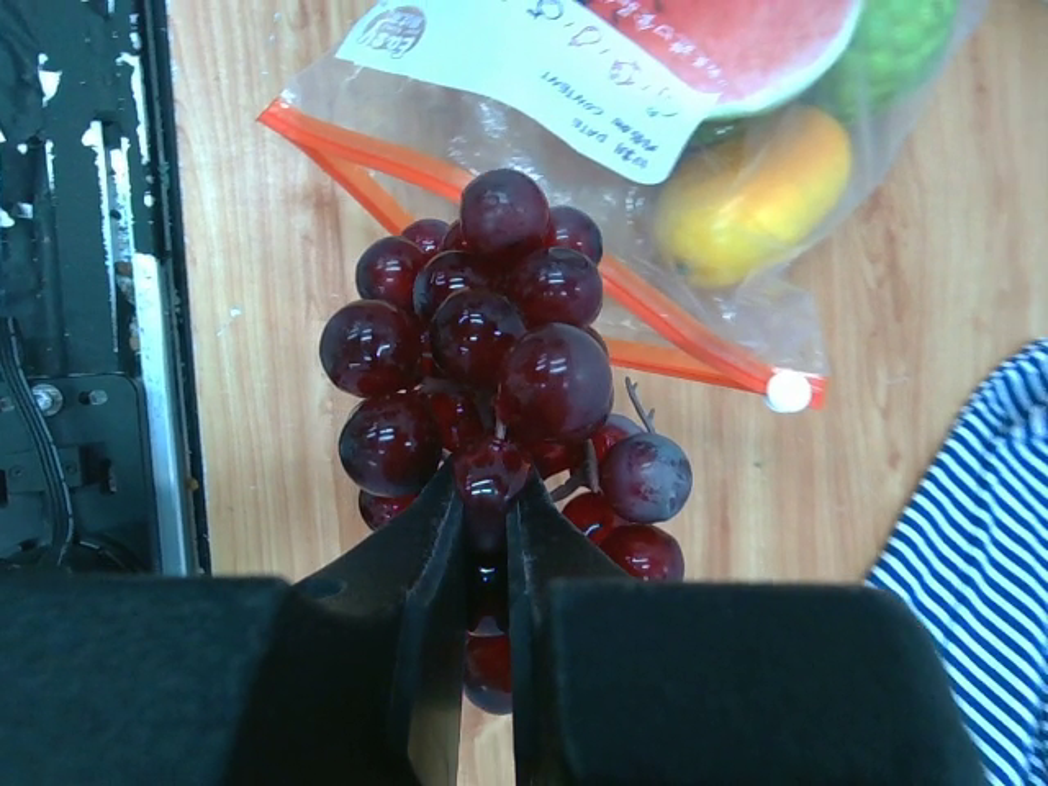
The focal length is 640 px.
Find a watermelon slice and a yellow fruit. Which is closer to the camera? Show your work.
Watermelon slice: pixel (755, 53), depth ≈ 24.4 cm
Yellow fruit: pixel (740, 203), depth ≈ 27.9 cm
Comparison: 24.4 < 27.9
Answer: watermelon slice
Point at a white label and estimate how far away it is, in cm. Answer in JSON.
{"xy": [547, 58], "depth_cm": 22.3}
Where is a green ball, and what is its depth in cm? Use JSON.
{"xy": [901, 40], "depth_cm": 28.1}
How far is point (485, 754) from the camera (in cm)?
31.9
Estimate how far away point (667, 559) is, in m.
0.135
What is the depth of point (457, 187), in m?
0.206
